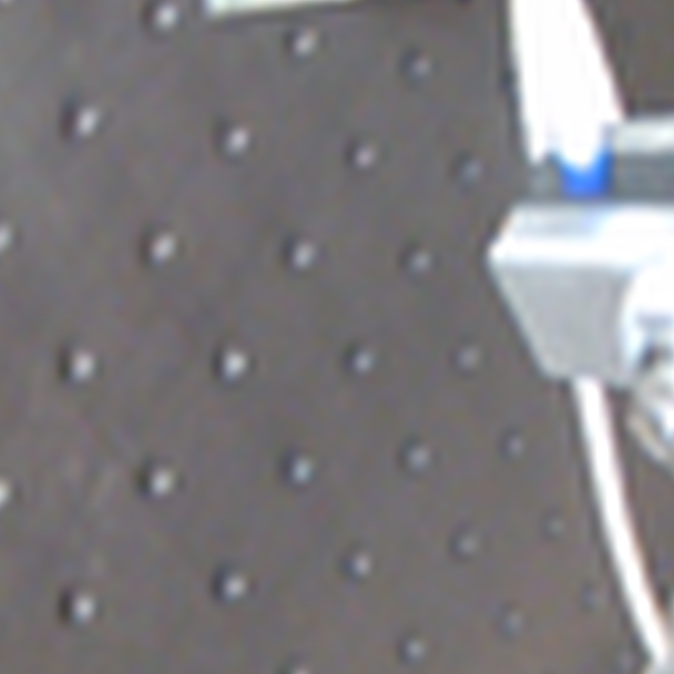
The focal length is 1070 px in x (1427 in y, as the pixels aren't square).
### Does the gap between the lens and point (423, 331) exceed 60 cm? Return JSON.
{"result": false}

